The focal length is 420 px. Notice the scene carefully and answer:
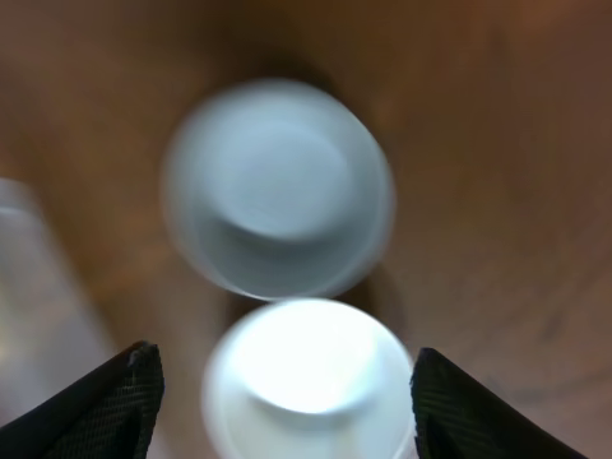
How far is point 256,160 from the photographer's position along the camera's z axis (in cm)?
26.9

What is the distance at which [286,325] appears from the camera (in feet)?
0.899

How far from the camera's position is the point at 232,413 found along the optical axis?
278 mm

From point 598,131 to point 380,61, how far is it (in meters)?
0.146

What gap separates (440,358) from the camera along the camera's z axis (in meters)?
0.088

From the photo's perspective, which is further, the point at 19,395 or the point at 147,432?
the point at 19,395

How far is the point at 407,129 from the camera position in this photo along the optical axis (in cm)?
27.0

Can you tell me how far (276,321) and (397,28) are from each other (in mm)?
205

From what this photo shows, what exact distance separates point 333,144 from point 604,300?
0.670 ft

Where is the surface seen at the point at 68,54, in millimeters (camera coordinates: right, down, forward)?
(-158, -116, 263)

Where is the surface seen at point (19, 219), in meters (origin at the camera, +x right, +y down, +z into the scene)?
(-0.196, -0.007, 0.270)

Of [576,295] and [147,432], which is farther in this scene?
[576,295]

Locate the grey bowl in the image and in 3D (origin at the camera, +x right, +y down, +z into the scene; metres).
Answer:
[279,191], at (-0.017, -0.025, 0.271)

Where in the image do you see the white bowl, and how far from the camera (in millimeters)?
(311, 375), 278 millimeters

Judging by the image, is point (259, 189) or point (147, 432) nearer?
point (147, 432)

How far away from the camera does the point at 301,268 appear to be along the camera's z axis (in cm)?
27.5

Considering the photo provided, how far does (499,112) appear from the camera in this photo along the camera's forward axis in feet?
0.886

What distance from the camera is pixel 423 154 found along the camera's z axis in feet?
0.889

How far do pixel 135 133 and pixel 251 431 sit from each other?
216 millimetres
